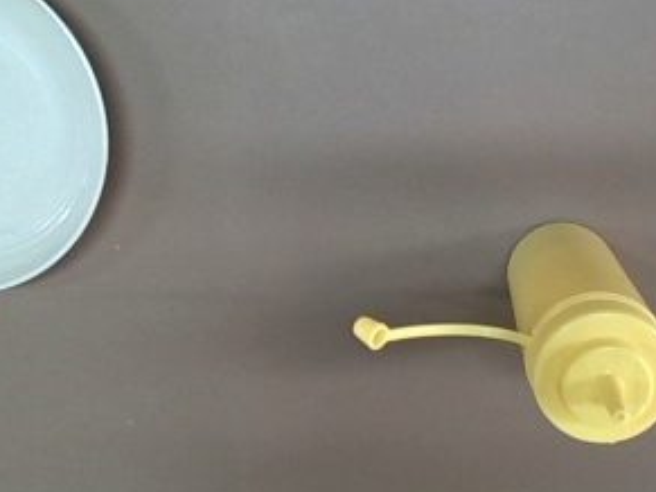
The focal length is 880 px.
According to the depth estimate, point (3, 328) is 57.7 centimetres from the camera.
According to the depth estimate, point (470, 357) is 54.0 centimetres from the camera.
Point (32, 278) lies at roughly 56.6 centimetres from the camera.
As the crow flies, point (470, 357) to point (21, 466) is 30.8 centimetres.
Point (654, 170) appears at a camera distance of 49.6 centimetres.
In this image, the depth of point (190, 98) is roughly 52.3 centimetres.
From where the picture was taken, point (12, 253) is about 55.1 centimetres away.
